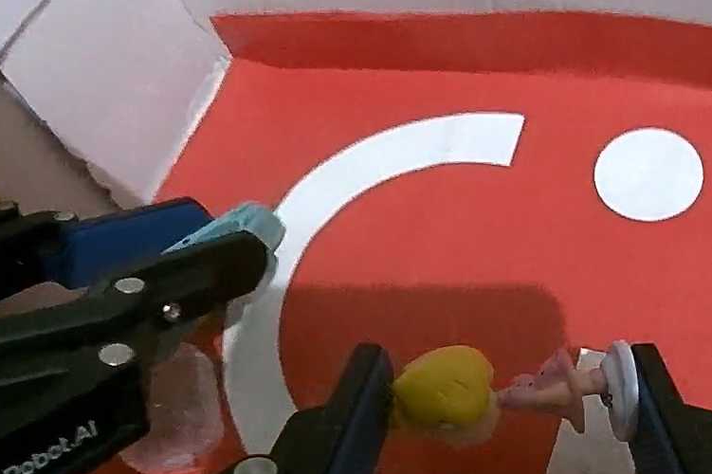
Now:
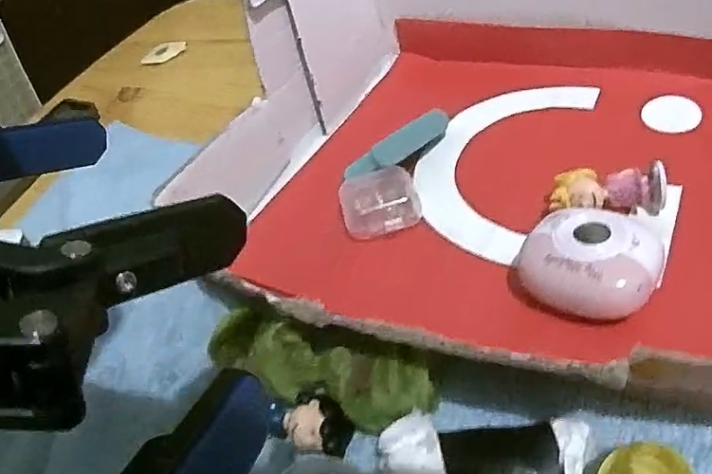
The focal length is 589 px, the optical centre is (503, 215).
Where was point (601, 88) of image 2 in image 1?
[528, 117]
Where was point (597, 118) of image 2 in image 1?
[519, 183]
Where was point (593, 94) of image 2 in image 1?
[513, 130]
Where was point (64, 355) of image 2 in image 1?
on the gripper
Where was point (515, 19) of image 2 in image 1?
[376, 0]
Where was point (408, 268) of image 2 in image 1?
out of view
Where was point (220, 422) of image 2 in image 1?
on the gripper
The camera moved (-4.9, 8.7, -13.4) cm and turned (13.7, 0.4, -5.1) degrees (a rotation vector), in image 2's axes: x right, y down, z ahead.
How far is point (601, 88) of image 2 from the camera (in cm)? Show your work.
Match in image 1: (528, 117)
Lens distortion: small
Corrected for the turn = (528, 117) rotated by (-13.7, -0.4, 5.1) degrees = (526, 261)
Shift in y = 261 − 88 = 173 px
Pixels from centre = 261 − 215 = 46 px
Depth = (focal length × move down − pixels from centre × move ahead) / shift = (589 × 8.7 − 46 × (-13.4)) / 173 = (5124.3 − (-616.4)) / 173 = 5740.7 / 173 = 33.2 cm
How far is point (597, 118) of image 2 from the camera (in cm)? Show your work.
Match in image 1: (519, 183)
Lens distortion: small
Corrected for the turn = (519, 183) rotated by (-13.7, -0.4, 5.1) degrees = (512, 326)
Shift in y = 326 − 118 = 208 px
Pixels from centre = 326 − 215 = 111 px
Depth = (focal length × move down − pixels from centre × move ahead) / shift = (589 × 8.7 − 111 × (-13.4)) / 208 = (5124.3 − (-1487.4)) / 208 = 6611.7 / 208 = 31.8 cm
